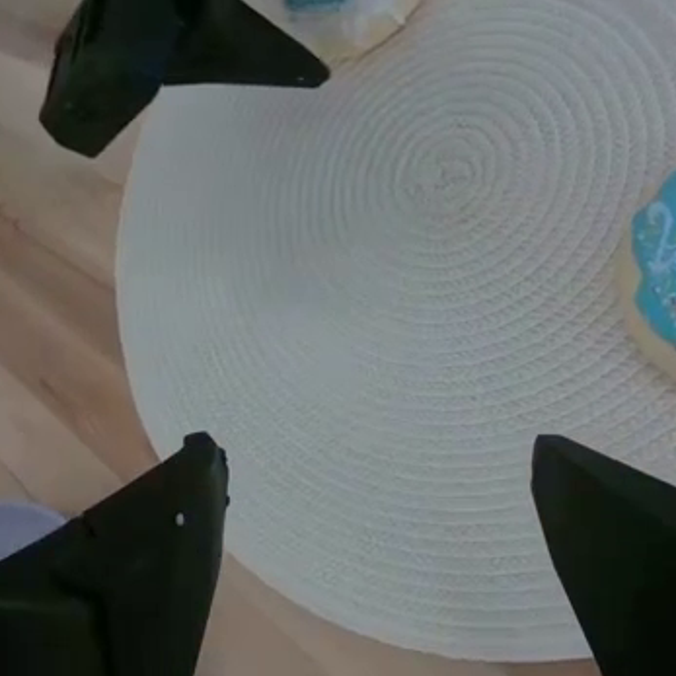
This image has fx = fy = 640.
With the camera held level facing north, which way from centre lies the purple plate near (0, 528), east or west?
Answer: west
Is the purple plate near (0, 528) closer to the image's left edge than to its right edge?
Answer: yes
